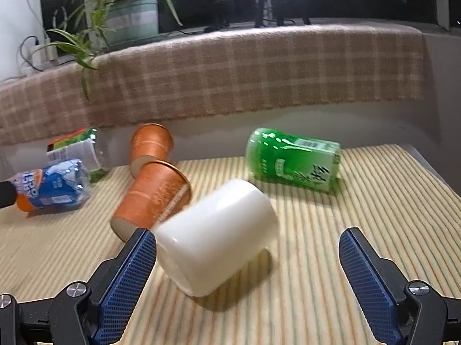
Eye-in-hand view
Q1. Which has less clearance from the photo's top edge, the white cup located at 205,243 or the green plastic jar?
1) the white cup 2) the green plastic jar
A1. 2

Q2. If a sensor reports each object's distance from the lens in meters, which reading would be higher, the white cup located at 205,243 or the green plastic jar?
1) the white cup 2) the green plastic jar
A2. 2

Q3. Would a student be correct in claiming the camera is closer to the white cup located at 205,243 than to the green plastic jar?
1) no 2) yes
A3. 2

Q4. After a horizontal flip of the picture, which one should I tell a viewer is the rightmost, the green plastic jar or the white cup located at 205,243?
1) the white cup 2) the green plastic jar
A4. 1

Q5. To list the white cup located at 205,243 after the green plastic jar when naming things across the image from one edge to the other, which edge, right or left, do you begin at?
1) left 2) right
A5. 2

